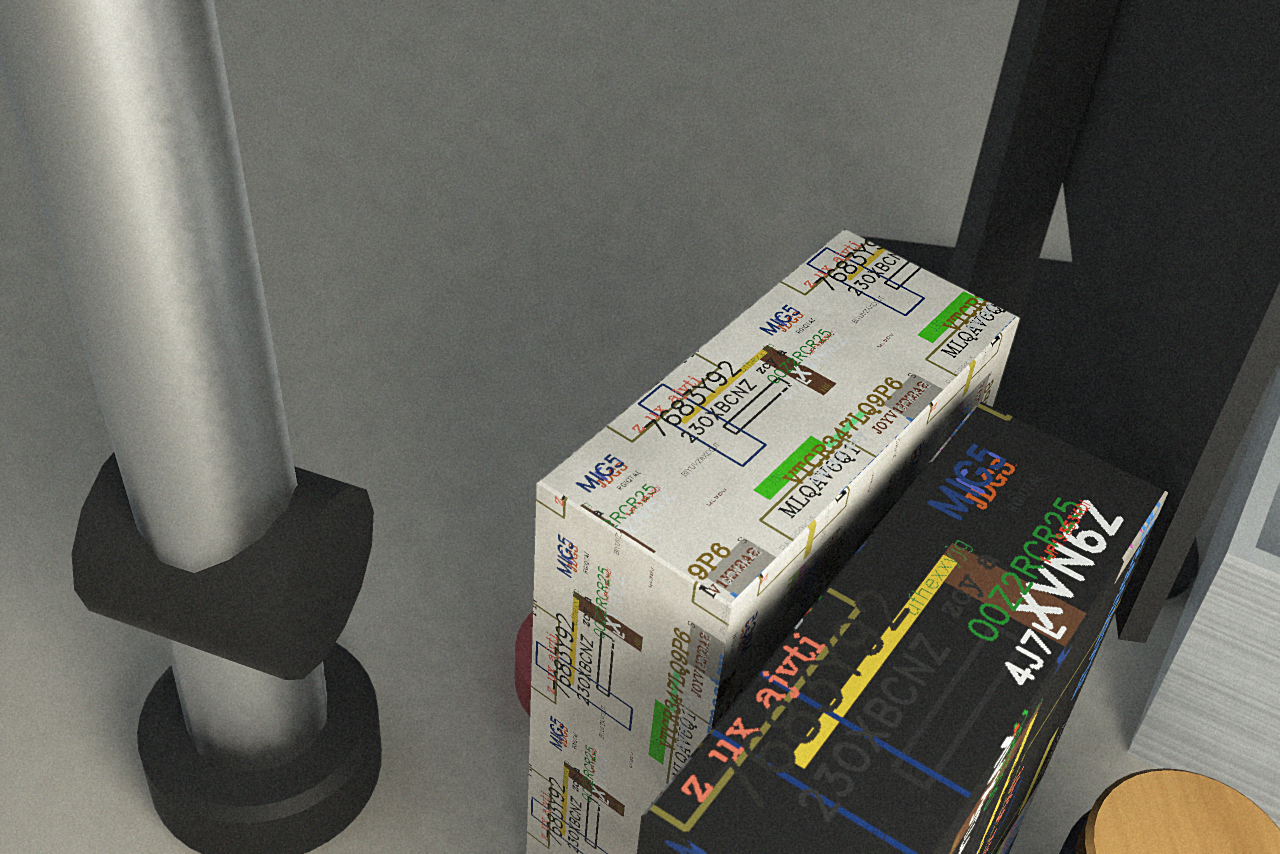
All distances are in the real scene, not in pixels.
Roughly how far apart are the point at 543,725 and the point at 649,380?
0.955 ft

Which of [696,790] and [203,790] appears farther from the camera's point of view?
[203,790]

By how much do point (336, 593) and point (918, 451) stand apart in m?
0.189

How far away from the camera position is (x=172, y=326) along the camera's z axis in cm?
39.6

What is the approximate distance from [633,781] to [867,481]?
0.382 feet

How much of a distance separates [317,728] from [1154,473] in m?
0.294

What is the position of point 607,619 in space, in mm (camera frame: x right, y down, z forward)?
(-9, 52, 427)

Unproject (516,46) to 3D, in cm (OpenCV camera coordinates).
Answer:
(-7.4, -22.8, 95.0)

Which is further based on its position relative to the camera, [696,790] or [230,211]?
[230,211]

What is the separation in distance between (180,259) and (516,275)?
42.0cm

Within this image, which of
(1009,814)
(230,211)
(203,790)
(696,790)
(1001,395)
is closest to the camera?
(696,790)

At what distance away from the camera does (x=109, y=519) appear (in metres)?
0.474

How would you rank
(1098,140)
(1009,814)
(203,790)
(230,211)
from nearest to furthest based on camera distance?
(230,211) → (1009,814) → (203,790) → (1098,140)

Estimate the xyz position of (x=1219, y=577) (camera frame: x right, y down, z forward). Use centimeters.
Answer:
(19.8, 5.1, 54.1)

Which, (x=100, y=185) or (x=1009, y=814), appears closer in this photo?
(x=100, y=185)

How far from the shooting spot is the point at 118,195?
365mm

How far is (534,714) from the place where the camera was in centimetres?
48.4

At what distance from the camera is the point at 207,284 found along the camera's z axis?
39.3 centimetres

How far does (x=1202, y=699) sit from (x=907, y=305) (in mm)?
214

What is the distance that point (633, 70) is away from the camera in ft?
3.083

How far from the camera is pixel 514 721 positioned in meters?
0.609

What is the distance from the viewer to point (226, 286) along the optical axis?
0.399m

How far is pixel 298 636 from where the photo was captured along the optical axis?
0.484 meters
